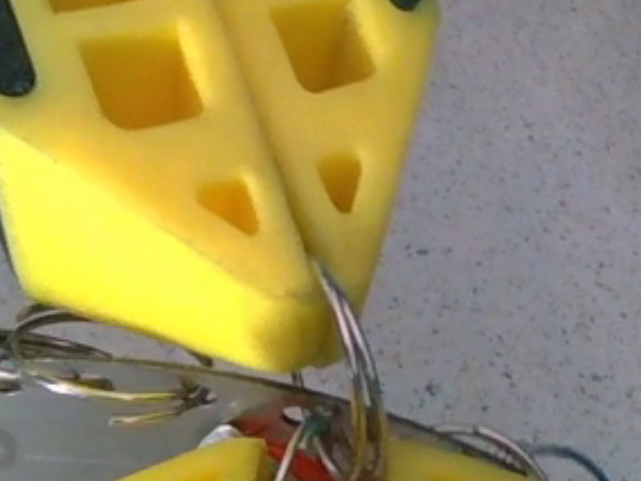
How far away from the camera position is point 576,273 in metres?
0.39

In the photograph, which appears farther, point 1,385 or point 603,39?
point 603,39

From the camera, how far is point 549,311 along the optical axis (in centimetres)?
37.7

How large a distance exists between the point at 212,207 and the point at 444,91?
378 millimetres

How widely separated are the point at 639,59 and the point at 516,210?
0.555 ft

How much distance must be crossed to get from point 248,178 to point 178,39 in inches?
0.63

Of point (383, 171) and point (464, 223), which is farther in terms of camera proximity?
point (464, 223)

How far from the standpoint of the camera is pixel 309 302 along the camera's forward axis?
8.2 cm

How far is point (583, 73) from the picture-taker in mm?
488

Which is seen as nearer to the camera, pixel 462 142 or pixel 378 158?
pixel 378 158

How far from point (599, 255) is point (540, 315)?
5.2cm

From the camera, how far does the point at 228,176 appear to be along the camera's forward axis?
0.08 m

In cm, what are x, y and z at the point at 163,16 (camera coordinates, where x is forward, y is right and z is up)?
(8.5, -1.5, 2.2)

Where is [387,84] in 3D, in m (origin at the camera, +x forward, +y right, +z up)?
(0.092, 0.007, 0.017)

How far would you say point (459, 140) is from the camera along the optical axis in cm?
42.7

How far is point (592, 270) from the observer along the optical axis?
39.7 cm

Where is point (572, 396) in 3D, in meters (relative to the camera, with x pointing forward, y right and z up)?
(0.354, 0.099, -0.061)

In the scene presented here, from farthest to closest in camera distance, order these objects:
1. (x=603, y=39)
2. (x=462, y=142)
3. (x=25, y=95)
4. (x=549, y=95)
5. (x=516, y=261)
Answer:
(x=603, y=39) → (x=549, y=95) → (x=462, y=142) → (x=516, y=261) → (x=25, y=95)

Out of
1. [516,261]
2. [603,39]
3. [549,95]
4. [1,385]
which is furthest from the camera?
[603,39]

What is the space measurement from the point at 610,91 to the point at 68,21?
0.45 m

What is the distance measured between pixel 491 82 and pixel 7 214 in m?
0.40

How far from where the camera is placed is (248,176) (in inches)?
3.27

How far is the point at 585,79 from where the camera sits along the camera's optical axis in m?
0.48
